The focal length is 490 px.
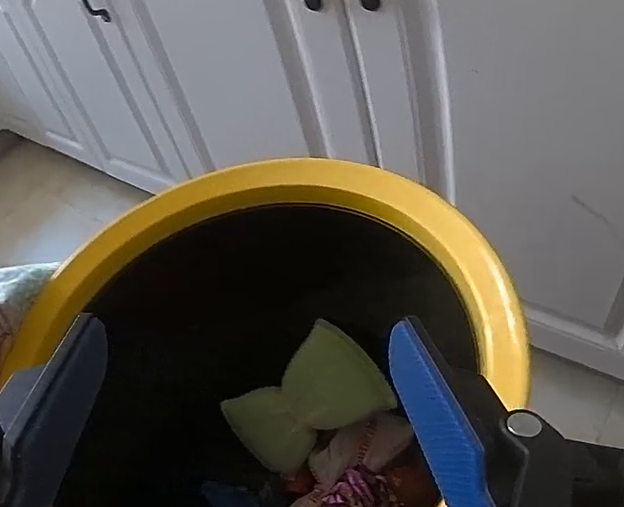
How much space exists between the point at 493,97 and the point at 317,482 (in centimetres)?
35.6

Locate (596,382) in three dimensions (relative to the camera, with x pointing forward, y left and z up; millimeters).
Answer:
(606, -412, -193)

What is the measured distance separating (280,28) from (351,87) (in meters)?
0.097

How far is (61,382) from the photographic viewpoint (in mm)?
87

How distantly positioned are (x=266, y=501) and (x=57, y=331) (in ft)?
0.726

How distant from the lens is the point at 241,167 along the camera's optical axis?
31.0cm

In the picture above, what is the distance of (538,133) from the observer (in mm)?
387

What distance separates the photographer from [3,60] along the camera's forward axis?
41.24 inches

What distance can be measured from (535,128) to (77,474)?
428 millimetres

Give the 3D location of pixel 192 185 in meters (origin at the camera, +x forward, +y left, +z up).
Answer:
(0.312, 0.078, 0.044)

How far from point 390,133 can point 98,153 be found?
0.830 meters

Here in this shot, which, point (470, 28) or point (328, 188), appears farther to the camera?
point (470, 28)

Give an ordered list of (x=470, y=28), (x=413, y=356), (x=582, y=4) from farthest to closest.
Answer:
1. (x=470, y=28)
2. (x=582, y=4)
3. (x=413, y=356)

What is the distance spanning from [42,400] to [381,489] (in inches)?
12.63

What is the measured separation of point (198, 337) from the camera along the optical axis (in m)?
0.359

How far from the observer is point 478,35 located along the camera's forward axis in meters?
0.353

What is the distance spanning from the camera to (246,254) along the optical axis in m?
0.335

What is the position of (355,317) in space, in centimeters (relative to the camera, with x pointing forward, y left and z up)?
(35.9, -3.2, -4.7)

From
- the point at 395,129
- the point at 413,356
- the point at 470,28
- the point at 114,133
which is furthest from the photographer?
the point at 114,133

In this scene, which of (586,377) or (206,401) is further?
(586,377)

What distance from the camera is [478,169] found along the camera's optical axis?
459mm

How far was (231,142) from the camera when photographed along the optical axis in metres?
0.695

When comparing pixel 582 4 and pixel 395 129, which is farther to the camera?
pixel 395 129
